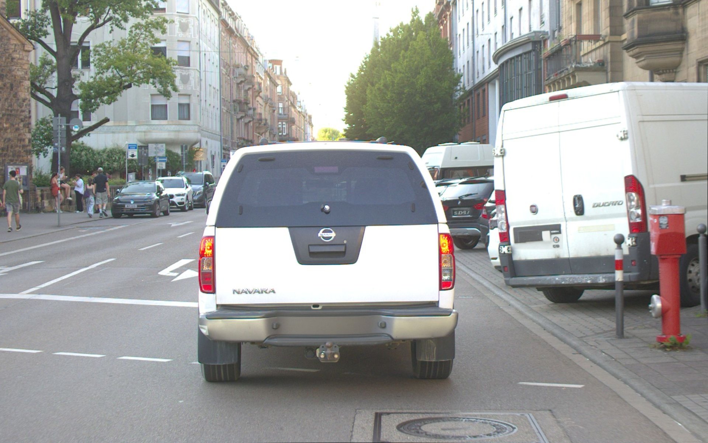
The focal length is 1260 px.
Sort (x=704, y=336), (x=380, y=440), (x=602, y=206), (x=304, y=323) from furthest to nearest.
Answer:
(x=602, y=206), (x=704, y=336), (x=304, y=323), (x=380, y=440)

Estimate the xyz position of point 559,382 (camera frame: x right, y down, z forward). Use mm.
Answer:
(1523, 1203, 9247)

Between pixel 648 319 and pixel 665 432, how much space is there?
18.7ft

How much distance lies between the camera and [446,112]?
79.6 meters

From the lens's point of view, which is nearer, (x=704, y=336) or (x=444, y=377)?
(x=444, y=377)

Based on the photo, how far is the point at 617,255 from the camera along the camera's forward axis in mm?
13386

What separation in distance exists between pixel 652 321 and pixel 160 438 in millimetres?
6888

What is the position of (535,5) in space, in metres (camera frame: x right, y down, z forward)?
(9.12, -10.40, 62.54)

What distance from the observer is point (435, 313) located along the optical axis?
323 inches

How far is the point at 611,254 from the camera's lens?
13.5 metres

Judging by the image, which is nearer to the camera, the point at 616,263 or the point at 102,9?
the point at 616,263

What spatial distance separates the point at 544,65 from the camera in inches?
2208

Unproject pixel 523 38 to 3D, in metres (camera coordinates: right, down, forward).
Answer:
(9.20, -9.51, 67.85)

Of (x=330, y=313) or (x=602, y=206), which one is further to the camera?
(x=602, y=206)

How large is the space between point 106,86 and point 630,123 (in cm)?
5920

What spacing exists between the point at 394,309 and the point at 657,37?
26.1 m

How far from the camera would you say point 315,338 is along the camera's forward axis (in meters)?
8.17

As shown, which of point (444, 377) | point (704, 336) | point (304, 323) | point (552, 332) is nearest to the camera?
point (304, 323)

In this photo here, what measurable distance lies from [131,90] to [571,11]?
2924 cm

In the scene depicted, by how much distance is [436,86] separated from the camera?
78.9m

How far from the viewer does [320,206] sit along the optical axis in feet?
31.7

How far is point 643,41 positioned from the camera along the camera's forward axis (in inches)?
1306

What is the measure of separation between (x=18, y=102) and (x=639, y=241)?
41.4 m
